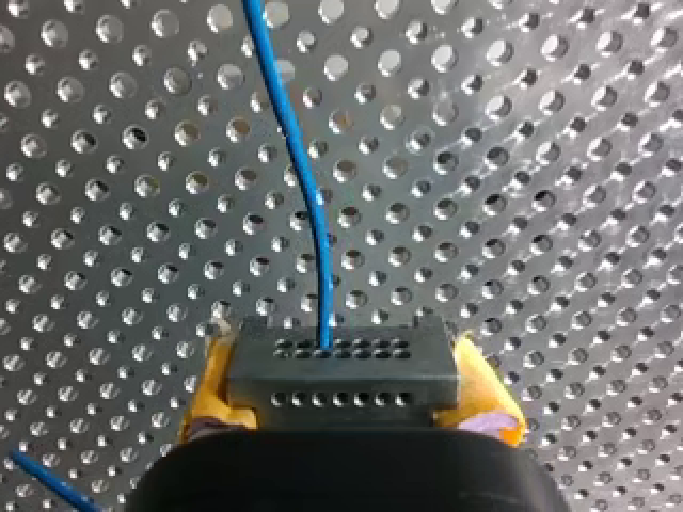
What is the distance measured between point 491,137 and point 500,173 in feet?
0.052

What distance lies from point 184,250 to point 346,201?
0.073 m

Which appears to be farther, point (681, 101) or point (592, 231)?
point (592, 231)

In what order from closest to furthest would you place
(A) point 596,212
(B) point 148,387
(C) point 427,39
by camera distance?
1. (C) point 427,39
2. (A) point 596,212
3. (B) point 148,387

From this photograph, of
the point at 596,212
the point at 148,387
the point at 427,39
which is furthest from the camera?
the point at 148,387

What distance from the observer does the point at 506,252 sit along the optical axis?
27.7 cm

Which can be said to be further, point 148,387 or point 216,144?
point 148,387

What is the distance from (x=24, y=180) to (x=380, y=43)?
0.150 metres

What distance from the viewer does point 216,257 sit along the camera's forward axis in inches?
10.79

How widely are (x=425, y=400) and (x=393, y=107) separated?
0.157m

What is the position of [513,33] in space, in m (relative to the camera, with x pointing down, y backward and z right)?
(-0.081, -0.238, 0.062)

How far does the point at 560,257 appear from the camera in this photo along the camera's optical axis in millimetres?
279

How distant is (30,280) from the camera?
11.02 inches

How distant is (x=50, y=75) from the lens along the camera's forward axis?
0.785ft

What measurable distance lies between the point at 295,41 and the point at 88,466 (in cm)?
23.4

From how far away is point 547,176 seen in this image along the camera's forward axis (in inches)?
10.34

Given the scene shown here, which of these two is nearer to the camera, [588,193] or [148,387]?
[588,193]

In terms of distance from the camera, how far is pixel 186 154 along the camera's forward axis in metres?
0.254

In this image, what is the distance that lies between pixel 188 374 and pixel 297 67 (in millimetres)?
151

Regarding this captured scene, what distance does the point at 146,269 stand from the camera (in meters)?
0.276

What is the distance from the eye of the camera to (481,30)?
0.778 feet

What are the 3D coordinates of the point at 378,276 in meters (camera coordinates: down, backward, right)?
(0.009, -0.285, 0.017)

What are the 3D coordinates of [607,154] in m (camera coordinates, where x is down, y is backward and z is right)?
(-0.040, -0.260, 0.106)
